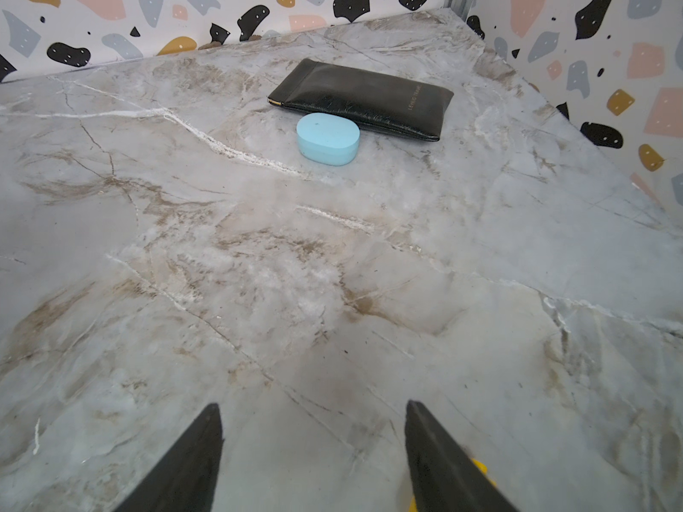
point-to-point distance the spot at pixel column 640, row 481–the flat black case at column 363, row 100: 311 millimetres
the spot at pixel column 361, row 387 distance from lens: 184 millimetres
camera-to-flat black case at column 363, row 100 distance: 282 millimetres
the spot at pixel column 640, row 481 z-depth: 174 millimetres
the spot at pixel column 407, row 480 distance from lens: 163 millimetres
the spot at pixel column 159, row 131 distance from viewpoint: 286 millimetres
